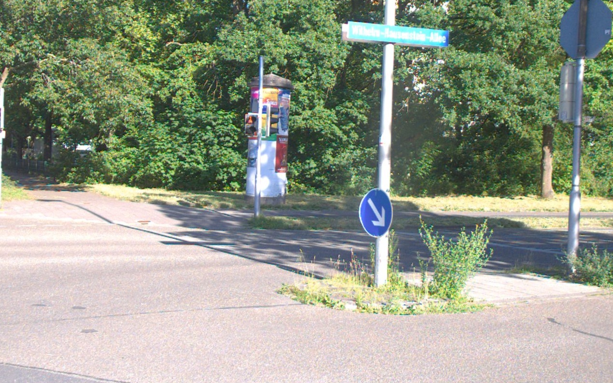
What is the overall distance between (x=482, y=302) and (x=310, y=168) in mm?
24131

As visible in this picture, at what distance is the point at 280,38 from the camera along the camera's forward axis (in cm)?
3081

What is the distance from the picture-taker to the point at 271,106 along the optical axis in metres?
26.2

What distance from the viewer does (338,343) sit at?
698 centimetres

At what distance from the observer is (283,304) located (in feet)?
28.5

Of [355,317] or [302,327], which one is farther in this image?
[355,317]

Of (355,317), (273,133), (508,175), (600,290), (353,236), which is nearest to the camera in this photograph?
(355,317)

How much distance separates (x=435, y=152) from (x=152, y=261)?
32.0 meters

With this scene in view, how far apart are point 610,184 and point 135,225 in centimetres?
3556

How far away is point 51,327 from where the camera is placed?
699 cm

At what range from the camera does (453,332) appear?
7.76m

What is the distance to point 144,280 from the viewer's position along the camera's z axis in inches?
386

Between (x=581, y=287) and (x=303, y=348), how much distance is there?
585 centimetres

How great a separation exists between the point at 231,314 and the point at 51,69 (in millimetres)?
20789

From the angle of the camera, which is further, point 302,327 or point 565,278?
point 565,278

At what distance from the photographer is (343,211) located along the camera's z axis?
1030 inches

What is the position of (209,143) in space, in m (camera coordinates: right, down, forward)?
(-4.15, -1.98, 33.29)

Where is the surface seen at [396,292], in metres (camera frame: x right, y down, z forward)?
(1.09, 1.16, 9.48)

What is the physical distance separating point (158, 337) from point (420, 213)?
21.3 meters

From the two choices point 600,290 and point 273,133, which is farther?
point 273,133

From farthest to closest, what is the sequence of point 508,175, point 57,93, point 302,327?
point 508,175
point 57,93
point 302,327

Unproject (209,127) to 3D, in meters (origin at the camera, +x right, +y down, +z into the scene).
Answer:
(-4.07, -2.55, 32.40)

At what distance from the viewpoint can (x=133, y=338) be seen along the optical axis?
21.9 feet
